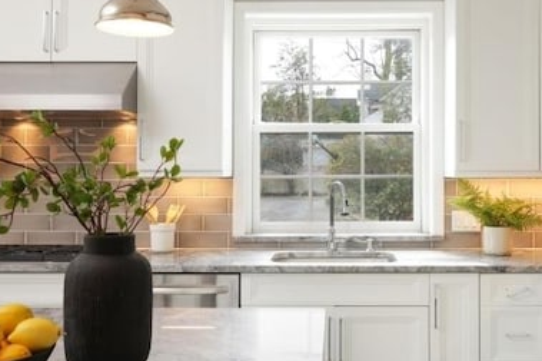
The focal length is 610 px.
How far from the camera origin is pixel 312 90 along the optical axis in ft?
11.9

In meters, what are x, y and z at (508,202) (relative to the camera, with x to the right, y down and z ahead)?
(1.23, 0.12, 3.08)

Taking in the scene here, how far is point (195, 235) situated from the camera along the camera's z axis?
3.51 m

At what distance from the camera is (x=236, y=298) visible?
2.93 metres

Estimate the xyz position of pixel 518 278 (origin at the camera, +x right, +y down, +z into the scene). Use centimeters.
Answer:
(116, 46, 278)

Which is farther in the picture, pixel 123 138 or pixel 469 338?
pixel 123 138

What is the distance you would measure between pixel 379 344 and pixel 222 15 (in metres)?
1.82

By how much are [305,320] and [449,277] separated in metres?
1.25

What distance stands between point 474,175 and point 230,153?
130 centimetres

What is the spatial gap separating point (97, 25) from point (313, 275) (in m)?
1.54

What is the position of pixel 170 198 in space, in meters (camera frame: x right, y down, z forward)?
(-0.56, 0.10, 3.51)

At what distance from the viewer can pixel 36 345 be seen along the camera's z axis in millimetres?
1114

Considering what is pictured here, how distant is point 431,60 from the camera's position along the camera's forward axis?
3344 millimetres

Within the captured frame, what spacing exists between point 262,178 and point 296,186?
0.69 ft

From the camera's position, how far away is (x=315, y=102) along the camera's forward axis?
3628 millimetres

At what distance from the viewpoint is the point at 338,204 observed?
11.7ft

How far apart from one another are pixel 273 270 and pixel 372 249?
0.69 meters

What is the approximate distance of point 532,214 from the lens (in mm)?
3124

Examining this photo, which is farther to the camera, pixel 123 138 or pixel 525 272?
pixel 123 138

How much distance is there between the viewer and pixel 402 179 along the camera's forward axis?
3564 millimetres
